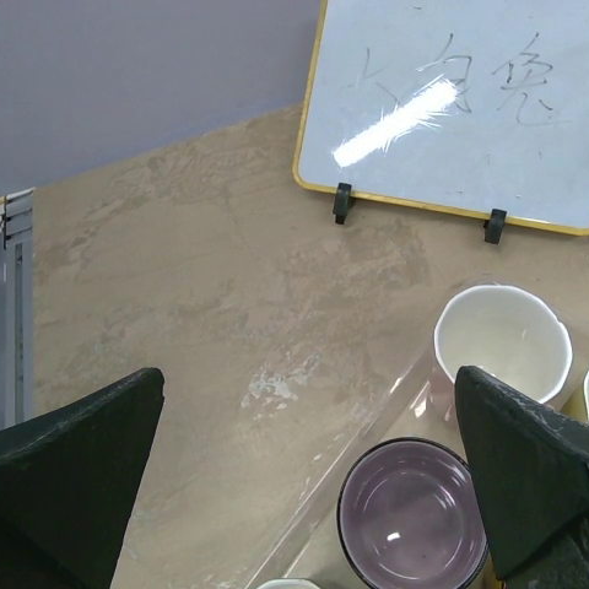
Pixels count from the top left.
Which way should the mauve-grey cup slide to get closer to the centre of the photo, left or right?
left
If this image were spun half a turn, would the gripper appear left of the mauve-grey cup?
no
